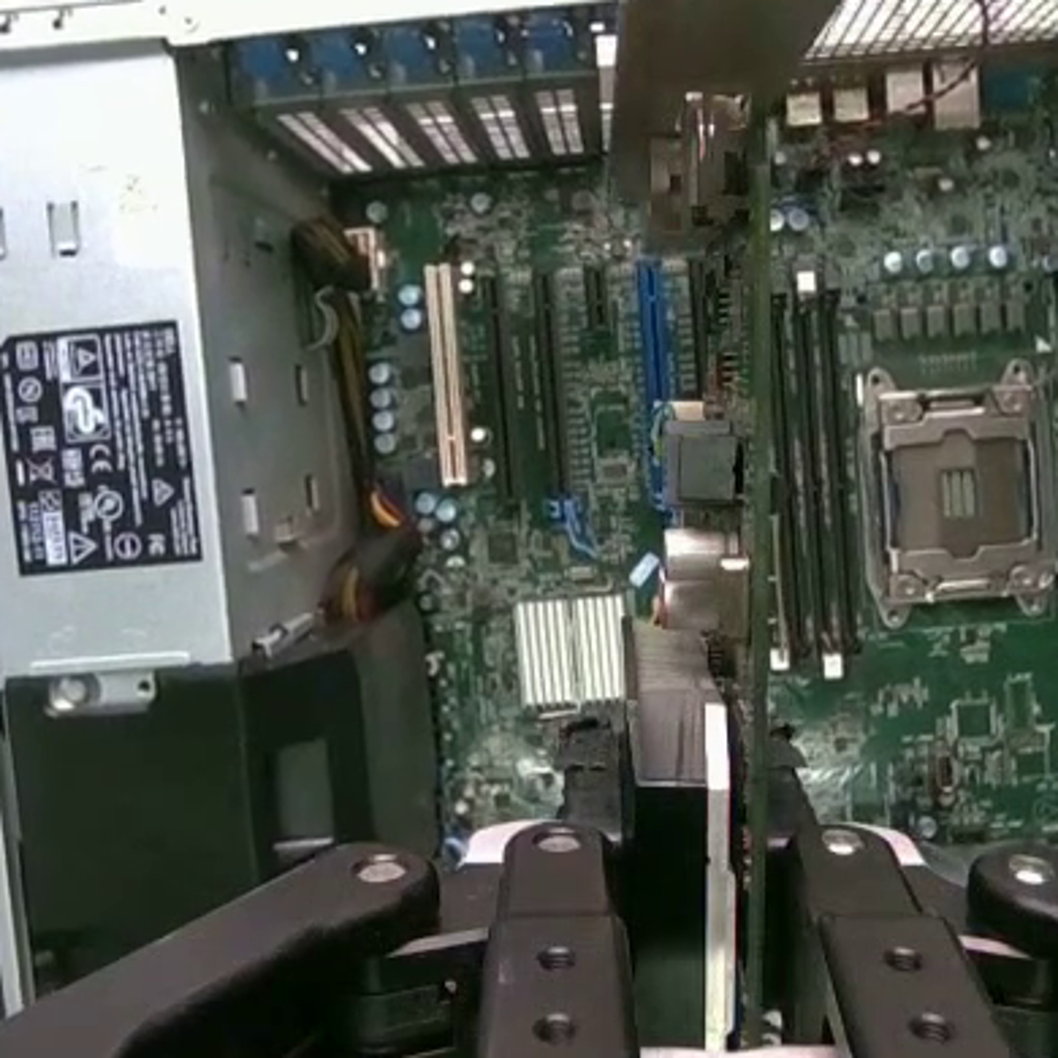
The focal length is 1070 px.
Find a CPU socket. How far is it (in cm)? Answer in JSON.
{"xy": [958, 505], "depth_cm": 42.3}
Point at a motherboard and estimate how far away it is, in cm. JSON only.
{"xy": [972, 364], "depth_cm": 42.2}
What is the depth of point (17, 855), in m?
0.290
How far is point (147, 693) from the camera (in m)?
0.286
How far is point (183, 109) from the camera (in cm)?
28.3
